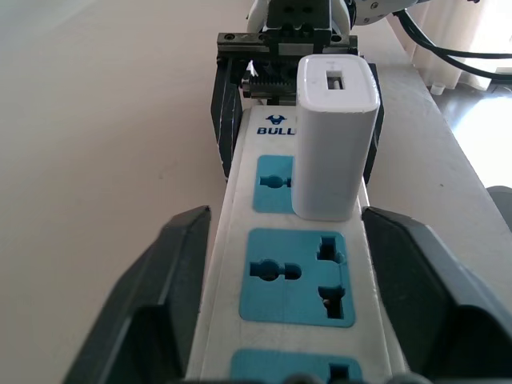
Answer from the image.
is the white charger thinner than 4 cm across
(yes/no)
yes

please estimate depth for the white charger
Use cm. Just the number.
8.4

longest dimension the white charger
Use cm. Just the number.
5.3

